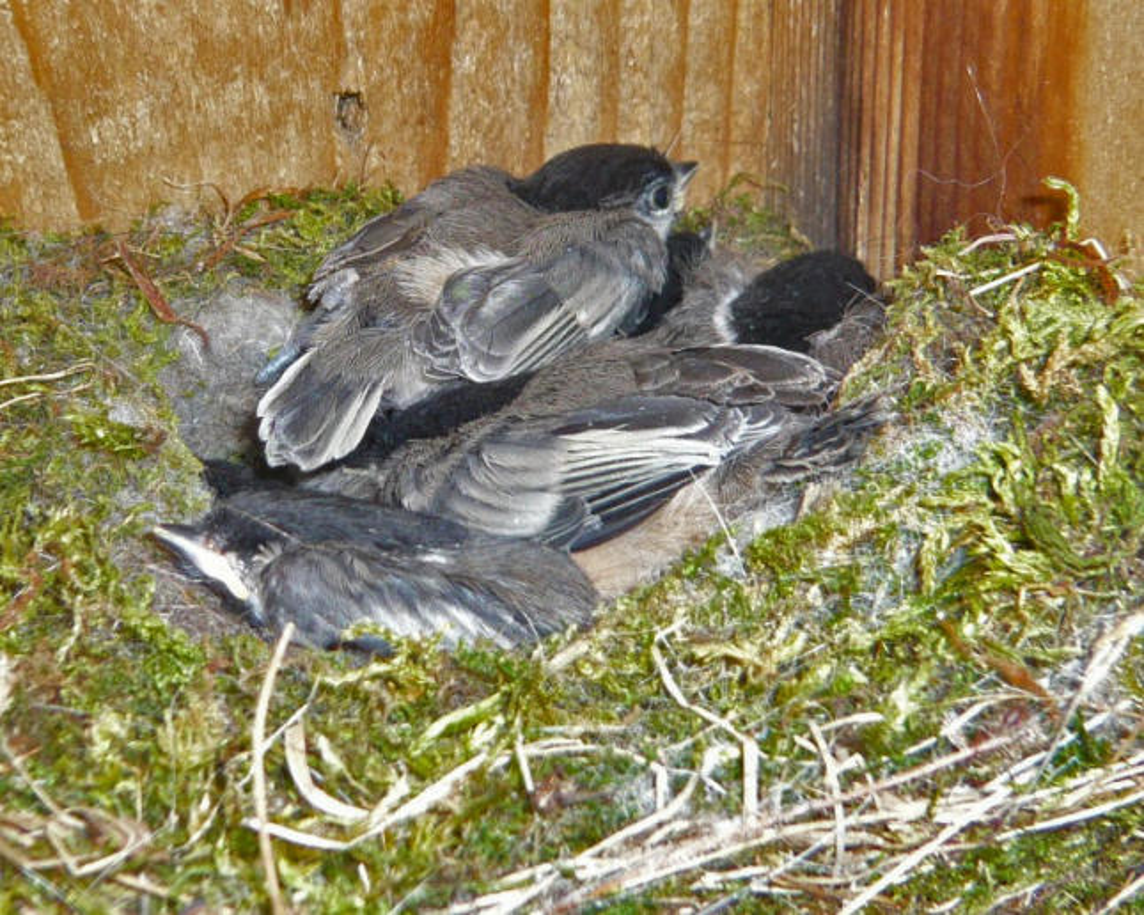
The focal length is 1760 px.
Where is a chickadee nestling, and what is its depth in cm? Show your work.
Pixel: (625, 445)
Edge pixels: (305, 483), (869, 403)
Apparent size = √((869 - 305)² + (483 - 403)²) = 570 px
True size ≈ 8.7 cm
Depth = focal length · true size / apparent size = 1760 · 8.7 / 570 = 26.9 cm
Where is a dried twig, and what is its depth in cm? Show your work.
Pixel: (261, 772)
Edge pixels: (275, 914), (289, 623)
Apparent size = √((289 - 275)² + (914 - 623)²) = 291 px
True size ≈ 3.3 cm
Depth = focal length · true size / apparent size = 1760 · 3.3 / 291 = 20.0 cm
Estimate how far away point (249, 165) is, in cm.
31.2
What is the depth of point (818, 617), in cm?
22.7
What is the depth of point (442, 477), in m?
0.269
